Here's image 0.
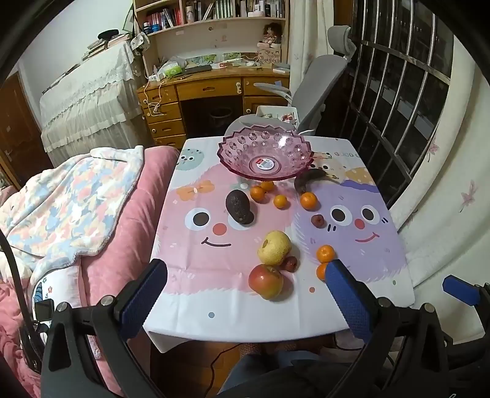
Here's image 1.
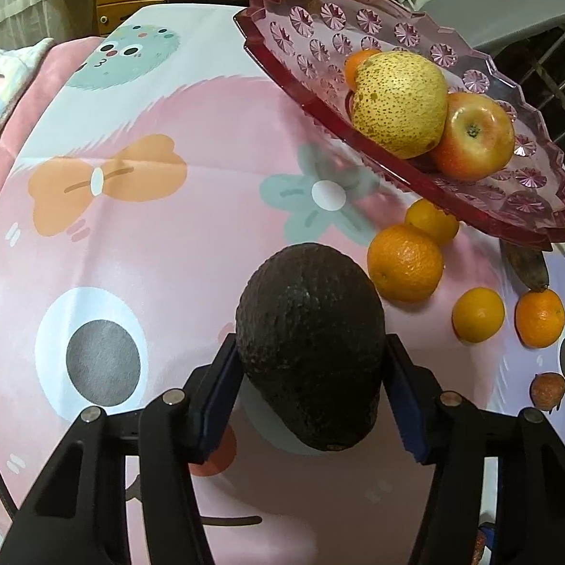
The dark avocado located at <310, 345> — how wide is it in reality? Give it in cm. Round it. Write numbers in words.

Five centimetres.

